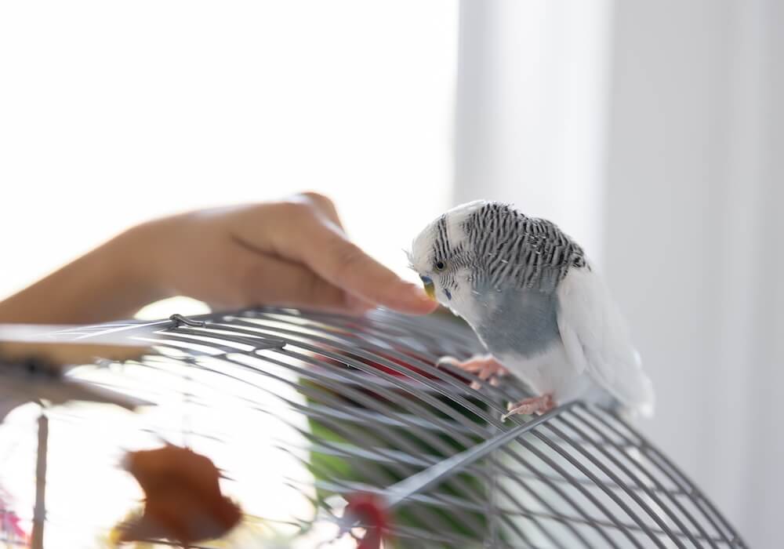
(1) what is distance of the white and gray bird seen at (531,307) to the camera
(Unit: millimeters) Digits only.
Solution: 471
